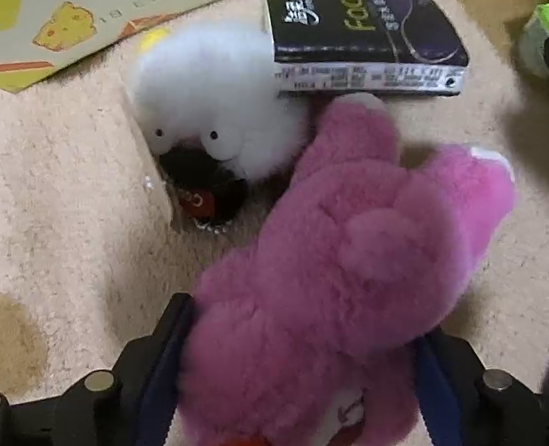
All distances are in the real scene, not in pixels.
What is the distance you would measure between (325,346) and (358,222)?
0.028m

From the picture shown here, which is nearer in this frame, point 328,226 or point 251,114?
point 328,226

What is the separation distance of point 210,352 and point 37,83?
0.152 metres

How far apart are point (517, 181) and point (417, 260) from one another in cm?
8.7

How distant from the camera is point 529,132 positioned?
13.7 centimetres

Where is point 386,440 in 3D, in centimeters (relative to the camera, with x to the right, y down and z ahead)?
(3.0, 6.0, 9.7)

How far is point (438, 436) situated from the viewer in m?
0.075

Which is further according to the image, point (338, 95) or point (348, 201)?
point (338, 95)

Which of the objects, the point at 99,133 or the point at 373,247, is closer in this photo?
the point at 373,247

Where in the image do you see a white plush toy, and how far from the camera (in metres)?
(217, 109), 0.110 metres

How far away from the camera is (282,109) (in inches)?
4.48

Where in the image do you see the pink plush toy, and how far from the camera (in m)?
(342, 287), 0.084 m

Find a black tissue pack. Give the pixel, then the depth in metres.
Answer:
(362, 40), 0.110 metres

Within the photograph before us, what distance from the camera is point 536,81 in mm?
137

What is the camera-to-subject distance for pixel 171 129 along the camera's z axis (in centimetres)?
11.1

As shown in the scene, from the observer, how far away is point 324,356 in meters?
0.086

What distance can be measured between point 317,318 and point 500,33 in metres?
0.142

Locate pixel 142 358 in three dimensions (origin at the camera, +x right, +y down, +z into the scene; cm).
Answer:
(-3.0, 3.1, 8.5)

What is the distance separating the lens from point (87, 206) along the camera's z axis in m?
0.153

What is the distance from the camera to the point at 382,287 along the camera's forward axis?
8.2cm
